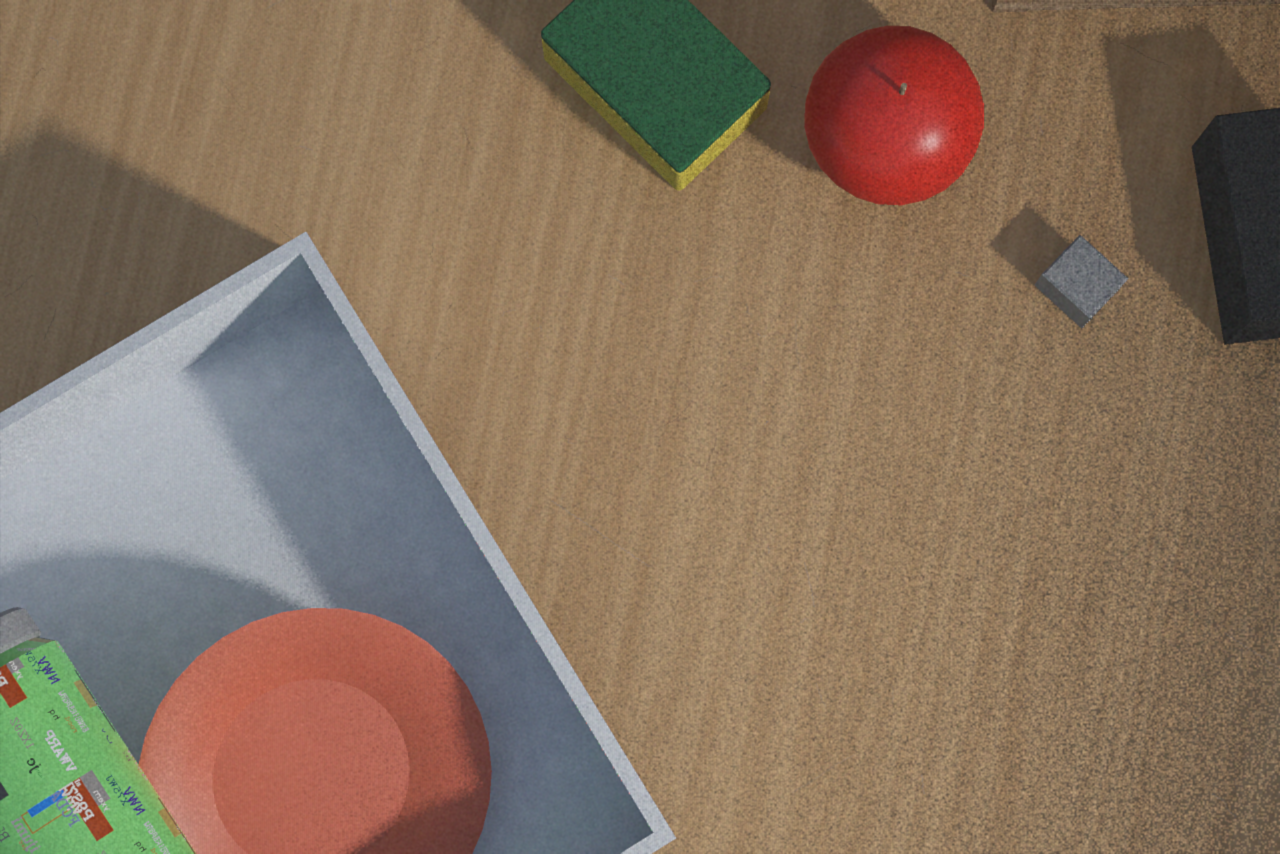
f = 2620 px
The z-distance from the camera to the sponge at (x=658, y=78) is 1164 millimeters.
In this image, the depth of the block at (x=1081, y=281) is roughly 1163 millimeters.
In this image, the depth of point (x=315, y=472) is roughly 1172 millimeters.
From the viewpoint of this photo, point (x=910, y=113) is 1126 millimeters away.
Measured from the camera, point (x=107, y=426) is 1176 millimeters away.
